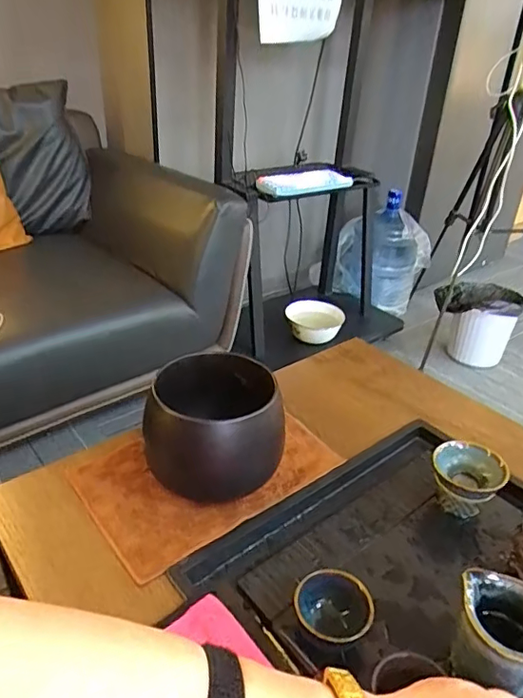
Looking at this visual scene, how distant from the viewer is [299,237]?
2260 millimetres

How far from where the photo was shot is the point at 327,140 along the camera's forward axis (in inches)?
90.66

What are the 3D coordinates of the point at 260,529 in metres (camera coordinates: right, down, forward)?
(-0.001, 0.185, 0.544)

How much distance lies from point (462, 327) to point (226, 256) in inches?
36.28

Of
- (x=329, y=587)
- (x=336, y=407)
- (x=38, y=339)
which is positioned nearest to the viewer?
(x=329, y=587)

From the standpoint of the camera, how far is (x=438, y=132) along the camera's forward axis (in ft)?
7.110

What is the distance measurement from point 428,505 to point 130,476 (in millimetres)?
331

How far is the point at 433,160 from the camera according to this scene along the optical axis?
2229 millimetres

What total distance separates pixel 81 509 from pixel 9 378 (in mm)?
692

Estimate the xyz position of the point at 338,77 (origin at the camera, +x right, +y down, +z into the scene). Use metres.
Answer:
(0.303, -1.075, 2.097)

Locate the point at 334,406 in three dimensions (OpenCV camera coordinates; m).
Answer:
(0.102, 0.080, 0.740)

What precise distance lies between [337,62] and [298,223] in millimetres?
621

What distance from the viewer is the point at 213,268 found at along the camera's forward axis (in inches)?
58.44

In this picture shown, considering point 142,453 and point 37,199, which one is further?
point 37,199

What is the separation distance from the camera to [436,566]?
0.516 meters

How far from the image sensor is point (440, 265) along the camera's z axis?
2184mm

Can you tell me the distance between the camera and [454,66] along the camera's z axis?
77.72 inches

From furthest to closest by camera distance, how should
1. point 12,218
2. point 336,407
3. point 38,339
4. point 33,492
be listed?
point 12,218
point 38,339
point 336,407
point 33,492

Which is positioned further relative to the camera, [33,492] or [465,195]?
[465,195]

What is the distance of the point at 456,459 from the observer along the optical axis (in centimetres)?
58.1

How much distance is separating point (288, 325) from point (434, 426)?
1124 mm

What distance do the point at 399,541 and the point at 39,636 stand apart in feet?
1.301

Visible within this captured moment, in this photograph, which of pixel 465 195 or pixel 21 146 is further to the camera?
pixel 465 195
